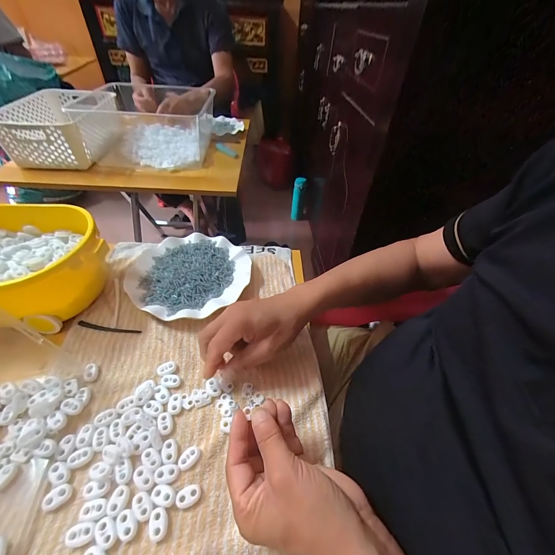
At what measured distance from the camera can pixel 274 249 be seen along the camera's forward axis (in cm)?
51.8

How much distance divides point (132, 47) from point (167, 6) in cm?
23.0

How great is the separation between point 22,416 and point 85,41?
8.608 feet

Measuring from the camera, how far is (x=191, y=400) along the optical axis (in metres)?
0.314

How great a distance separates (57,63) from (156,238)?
4.646ft

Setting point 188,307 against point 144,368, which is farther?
point 188,307

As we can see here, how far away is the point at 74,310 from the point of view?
371mm

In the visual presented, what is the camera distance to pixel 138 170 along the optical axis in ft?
2.347

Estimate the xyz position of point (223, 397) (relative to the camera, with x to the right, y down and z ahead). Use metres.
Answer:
(-0.063, 0.141, 0.318)

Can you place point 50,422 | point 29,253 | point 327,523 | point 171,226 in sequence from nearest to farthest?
point 327,523, point 50,422, point 29,253, point 171,226

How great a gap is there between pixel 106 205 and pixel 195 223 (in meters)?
0.478

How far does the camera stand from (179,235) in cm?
135.5

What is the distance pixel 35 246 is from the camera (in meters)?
0.394

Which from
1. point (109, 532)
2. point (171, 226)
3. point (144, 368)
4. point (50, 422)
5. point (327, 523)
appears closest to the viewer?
point (327, 523)

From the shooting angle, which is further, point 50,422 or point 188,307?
point 188,307

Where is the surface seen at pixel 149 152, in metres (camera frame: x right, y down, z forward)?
(-0.356, -0.348, 0.756)

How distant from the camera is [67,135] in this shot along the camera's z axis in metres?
0.629

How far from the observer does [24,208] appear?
0.398 m

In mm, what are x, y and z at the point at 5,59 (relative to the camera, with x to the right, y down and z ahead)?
(-1040, -833, 1040)

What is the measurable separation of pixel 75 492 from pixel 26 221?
377 millimetres

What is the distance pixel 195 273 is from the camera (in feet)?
1.423

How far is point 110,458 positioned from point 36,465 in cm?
7.2

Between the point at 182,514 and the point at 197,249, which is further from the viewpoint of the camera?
the point at 197,249
